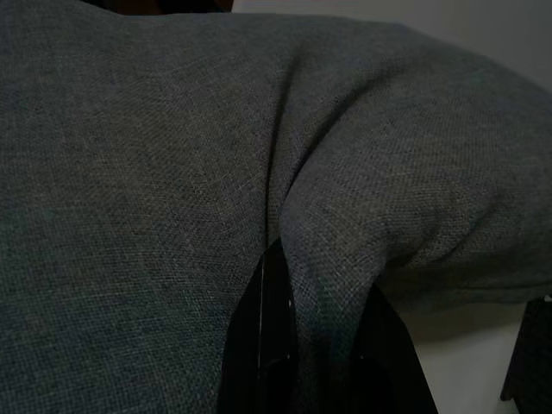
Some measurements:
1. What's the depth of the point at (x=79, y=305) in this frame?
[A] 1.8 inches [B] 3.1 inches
[B]
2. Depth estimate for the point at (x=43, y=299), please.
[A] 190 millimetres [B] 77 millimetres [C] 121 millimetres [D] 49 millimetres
[B]
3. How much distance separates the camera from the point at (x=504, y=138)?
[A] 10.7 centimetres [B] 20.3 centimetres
[A]
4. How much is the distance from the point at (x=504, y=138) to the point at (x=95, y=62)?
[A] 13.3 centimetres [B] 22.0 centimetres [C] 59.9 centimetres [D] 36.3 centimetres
[A]
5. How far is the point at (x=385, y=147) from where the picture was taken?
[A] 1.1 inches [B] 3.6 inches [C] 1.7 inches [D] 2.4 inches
[B]
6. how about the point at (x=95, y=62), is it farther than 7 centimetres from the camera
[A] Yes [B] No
[A]
